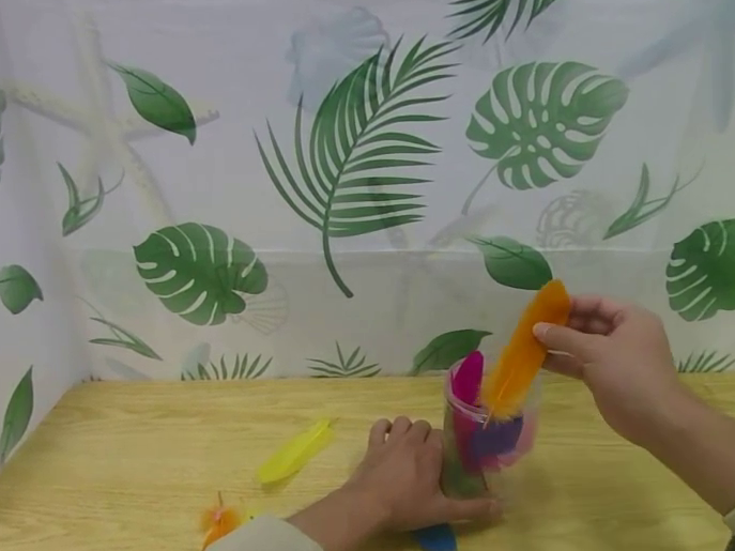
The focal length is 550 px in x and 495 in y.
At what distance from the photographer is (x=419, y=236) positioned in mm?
591

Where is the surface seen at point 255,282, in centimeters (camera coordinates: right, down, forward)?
(-12.6, 1.0, 64.4)

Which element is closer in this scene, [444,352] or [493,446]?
[493,446]

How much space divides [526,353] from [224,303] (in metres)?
0.382

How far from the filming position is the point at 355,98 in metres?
0.523

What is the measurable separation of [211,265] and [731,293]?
0.597 metres

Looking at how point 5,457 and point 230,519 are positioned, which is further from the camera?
point 5,457

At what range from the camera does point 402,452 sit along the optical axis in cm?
49.7

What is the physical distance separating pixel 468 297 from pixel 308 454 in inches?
10.13

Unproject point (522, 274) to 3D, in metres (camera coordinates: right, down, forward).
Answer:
(0.173, -0.001, 0.602)

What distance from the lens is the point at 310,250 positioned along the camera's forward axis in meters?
0.608

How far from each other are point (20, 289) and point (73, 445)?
7.69 inches

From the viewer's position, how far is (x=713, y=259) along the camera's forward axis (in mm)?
591

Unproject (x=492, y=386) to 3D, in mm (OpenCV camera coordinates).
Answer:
(95, 93, 411)

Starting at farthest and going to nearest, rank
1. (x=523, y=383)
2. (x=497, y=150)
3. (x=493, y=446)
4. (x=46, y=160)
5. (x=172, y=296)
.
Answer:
(x=172, y=296), (x=46, y=160), (x=497, y=150), (x=493, y=446), (x=523, y=383)

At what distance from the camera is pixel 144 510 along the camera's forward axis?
549 millimetres

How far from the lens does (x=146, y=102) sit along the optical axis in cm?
54.6

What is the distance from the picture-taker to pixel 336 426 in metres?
0.624

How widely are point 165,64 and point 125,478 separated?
0.454 meters

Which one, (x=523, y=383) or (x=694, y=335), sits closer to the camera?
(x=523, y=383)

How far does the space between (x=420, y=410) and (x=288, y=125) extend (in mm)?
370

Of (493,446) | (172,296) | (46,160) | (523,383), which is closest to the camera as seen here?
(523,383)

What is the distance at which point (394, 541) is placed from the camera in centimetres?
49.2
